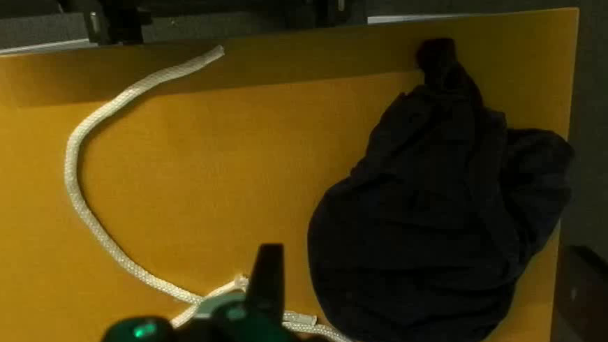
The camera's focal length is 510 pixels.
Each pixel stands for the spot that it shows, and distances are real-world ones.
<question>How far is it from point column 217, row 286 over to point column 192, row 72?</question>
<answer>approx. 289 mm</answer>
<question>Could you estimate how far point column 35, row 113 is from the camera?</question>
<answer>approx. 617 mm</answer>
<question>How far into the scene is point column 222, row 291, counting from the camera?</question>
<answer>approx. 703 mm</answer>
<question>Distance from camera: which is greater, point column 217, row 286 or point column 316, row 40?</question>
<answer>point column 217, row 286</answer>
